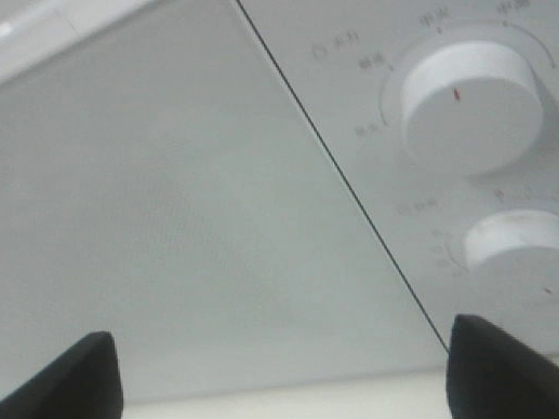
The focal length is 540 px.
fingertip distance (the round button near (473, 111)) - 0.087 meters
